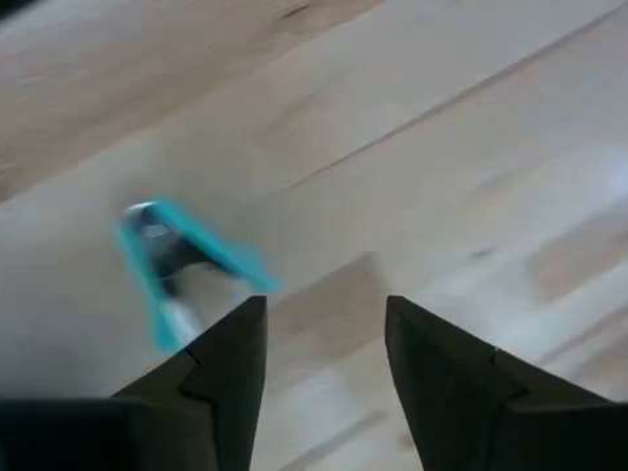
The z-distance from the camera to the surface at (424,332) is 8 cm.
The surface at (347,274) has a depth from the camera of 19 cm.
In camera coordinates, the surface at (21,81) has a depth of 12 cm.
